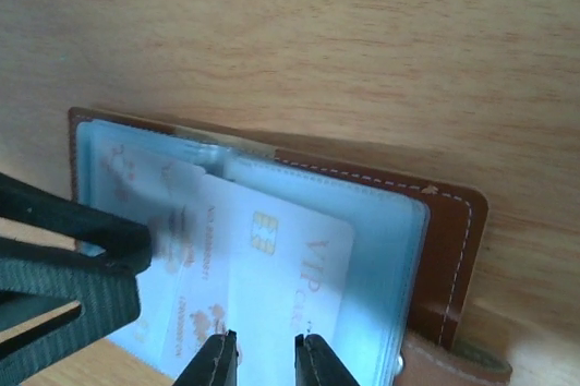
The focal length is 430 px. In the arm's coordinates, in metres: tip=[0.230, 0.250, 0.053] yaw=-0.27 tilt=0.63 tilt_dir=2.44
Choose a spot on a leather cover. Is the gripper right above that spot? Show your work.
Leather cover: at (448, 385)
Where the gripper would land: (317, 315)
Gap right in the image ≈ 0.033 m
Gap up in the image ≈ -0.012 m
Image right, in the arm's axes = (cos(yaw), sin(yaw)) = (cos(-0.27), sin(-0.27)) = (0.964, -0.267)
Image up, in the arm's axes = (-sin(yaw), cos(yaw)) = (0.267, 0.964)
Move = gap right × image right + gap up × image up = 0.033 × (0.964, -0.267) + (-0.012) × (0.267, 0.964) = (0.029, -0.020) m
New position = tip + move = (0.230, 0.250) + (0.029, -0.020) = (0.259, 0.230) m
Length of the move = √(0.029² + (-0.020)²) = 0.035 m
Lined up (within 0.02 m)? 0.035 ≥ 0.02, so no
